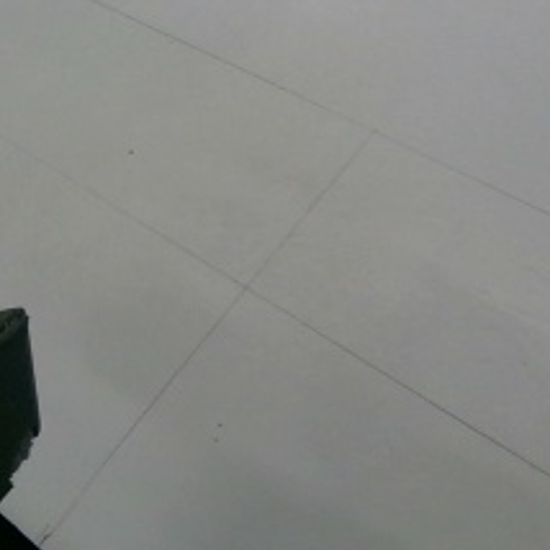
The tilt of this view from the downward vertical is 29°.
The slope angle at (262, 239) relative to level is 0°.
